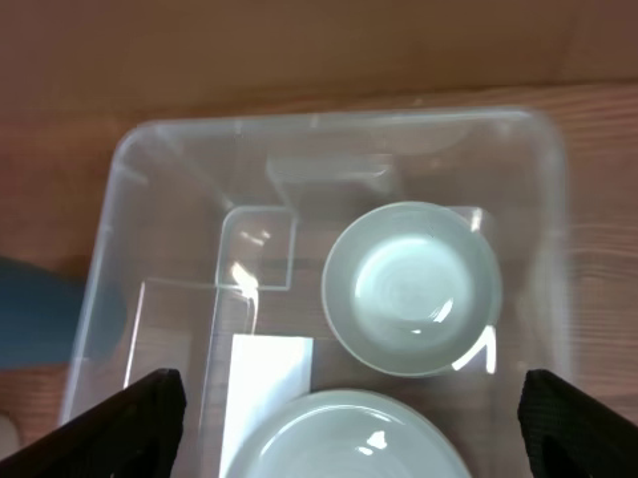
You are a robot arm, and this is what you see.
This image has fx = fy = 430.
camera-to-spot at pixel (418, 304) distance - 13 inches
nearer item, the spot at pixel (323, 118) vs the spot at pixel (87, 238) - The spot at pixel (323, 118)
farther from viewpoint the spot at pixel (367, 335) vs the spot at pixel (53, 420) - The spot at pixel (53, 420)
the spot at pixel (173, 246) camera depth - 14 inches
the spot at pixel (592, 185) depth value - 13 inches
